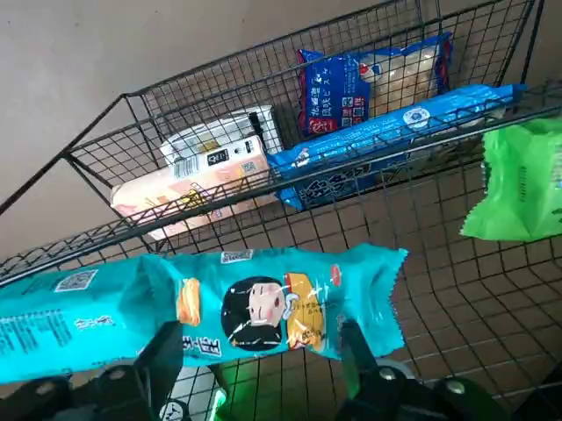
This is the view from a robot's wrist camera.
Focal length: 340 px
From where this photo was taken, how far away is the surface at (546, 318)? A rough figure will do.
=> about 625 mm
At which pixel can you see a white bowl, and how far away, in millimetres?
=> I don't see any white bowl in this image.
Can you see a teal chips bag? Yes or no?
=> yes
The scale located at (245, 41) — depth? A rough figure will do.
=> I can't answer that: there isn't a scale in the photo.
